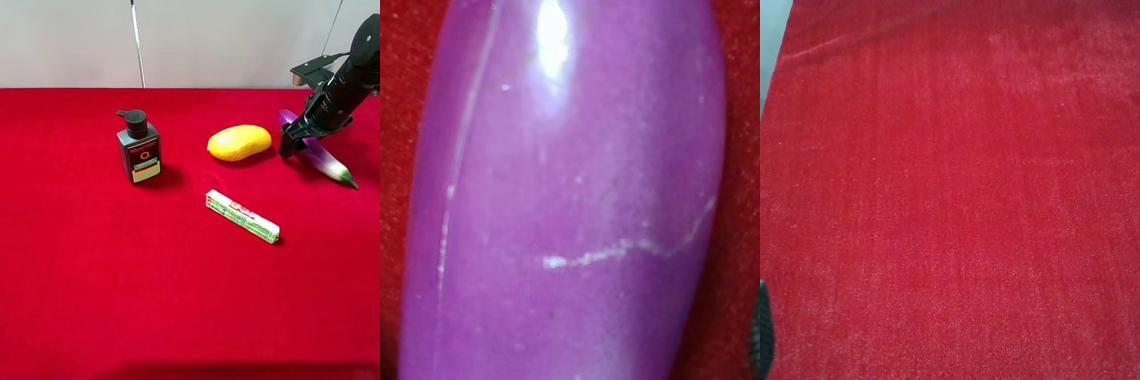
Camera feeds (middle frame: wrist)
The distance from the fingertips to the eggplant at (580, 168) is 2.2 in.
